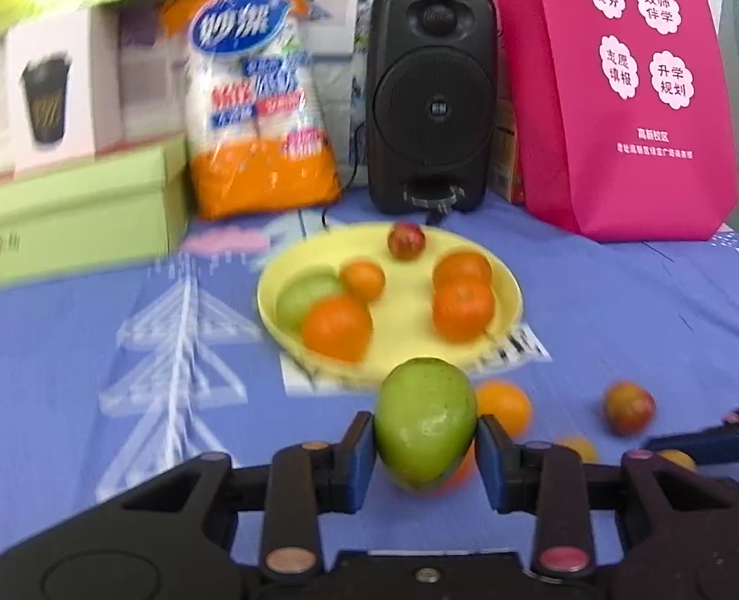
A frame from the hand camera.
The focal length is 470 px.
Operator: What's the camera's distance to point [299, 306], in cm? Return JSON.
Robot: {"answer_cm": 28.2}
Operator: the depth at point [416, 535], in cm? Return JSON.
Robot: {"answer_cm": 18.1}
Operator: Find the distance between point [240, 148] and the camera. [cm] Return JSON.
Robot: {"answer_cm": 41.6}
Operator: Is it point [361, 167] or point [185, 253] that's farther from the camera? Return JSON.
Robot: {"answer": "point [361, 167]"}
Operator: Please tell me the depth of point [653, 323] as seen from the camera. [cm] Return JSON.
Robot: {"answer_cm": 31.5}
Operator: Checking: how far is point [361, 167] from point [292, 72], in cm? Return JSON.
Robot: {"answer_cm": 16.9}
